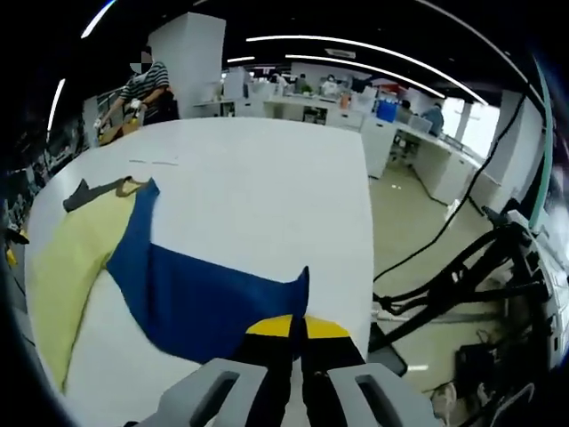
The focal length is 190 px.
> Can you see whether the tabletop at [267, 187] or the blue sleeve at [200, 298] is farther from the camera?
The more distant is the tabletop.
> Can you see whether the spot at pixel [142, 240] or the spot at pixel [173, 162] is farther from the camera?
The more distant is the spot at pixel [173, 162].
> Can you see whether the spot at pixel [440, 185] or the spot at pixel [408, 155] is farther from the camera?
The more distant is the spot at pixel [408, 155].
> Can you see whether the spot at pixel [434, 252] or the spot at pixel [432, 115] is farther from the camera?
The more distant is the spot at pixel [432, 115].
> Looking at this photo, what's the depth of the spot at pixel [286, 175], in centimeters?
Approximately 36.3 cm.
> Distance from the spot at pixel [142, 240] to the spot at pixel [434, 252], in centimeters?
Around 181.5 cm, point to point.
